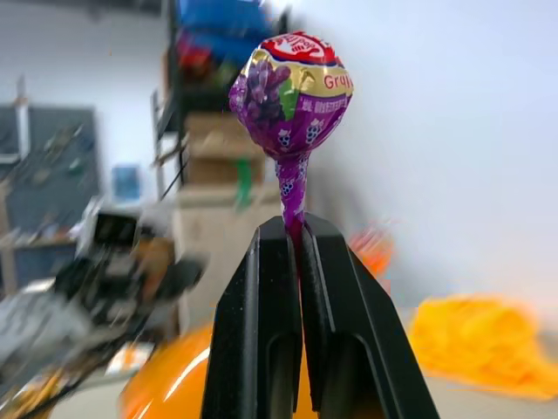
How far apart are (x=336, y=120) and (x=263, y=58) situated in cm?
2.4

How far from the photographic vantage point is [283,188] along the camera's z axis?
87 mm

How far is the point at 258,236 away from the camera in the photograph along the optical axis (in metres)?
0.083

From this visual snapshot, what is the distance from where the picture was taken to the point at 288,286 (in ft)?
0.212

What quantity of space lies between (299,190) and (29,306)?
278 mm

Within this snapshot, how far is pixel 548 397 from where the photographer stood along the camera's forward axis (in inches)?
17.48

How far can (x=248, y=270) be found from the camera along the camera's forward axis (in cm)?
7.1

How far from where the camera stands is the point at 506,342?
503mm

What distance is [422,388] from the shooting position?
0.179 ft

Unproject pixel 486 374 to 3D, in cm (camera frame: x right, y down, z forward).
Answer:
(29.8, 23.2, 47.6)

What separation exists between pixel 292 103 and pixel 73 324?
261 millimetres

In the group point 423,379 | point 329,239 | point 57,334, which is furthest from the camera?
point 57,334

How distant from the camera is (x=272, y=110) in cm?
8.4

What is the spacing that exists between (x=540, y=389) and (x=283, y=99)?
573 mm

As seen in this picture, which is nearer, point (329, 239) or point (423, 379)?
point (423, 379)

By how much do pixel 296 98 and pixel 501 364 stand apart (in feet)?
1.857

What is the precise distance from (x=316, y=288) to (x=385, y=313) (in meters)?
0.013

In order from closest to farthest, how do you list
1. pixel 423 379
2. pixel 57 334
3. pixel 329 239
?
pixel 423 379 < pixel 329 239 < pixel 57 334

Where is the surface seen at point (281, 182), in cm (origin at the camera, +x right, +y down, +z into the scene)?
(0.2, -0.7, 8.8)

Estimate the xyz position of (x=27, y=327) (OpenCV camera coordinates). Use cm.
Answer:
(-18.5, 8.9, 25.6)

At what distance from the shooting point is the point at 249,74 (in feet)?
0.286

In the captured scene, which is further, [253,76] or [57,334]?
[57,334]
